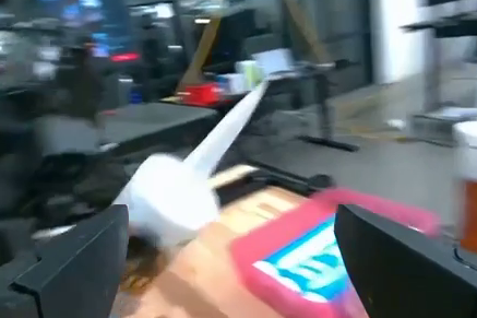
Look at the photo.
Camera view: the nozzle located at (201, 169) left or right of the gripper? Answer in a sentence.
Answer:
In the photo, the nozzle located at (201, 169) is found to the left of the gripper.
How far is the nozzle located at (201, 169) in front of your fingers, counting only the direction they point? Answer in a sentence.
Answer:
The approach-axis offset between the TCP and the nozzle located at (201, 169) is 8.8 centimetres.
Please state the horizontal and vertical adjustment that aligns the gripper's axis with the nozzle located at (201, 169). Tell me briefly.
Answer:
Shift 1.3 centimetres left and 2.1 centimetres down.
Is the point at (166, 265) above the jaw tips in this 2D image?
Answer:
No.
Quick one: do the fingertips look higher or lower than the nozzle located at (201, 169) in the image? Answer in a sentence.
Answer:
In the image, the fingertips appear lower than the nozzle located at (201, 169).
